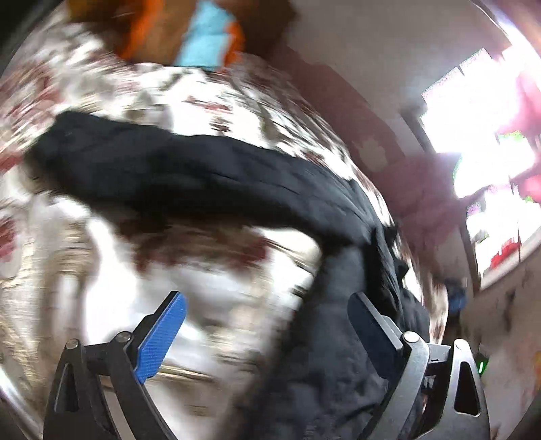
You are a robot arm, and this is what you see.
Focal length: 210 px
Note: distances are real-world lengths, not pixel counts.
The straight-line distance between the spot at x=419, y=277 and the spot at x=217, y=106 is 141.8cm.
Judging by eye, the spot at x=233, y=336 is 11.4cm from the camera.
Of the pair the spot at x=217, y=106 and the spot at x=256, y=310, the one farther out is the spot at x=217, y=106.
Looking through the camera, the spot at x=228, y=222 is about 18.4cm away.
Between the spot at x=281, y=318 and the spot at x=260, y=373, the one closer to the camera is the spot at x=260, y=373.
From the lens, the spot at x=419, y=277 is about 107.8cm away.
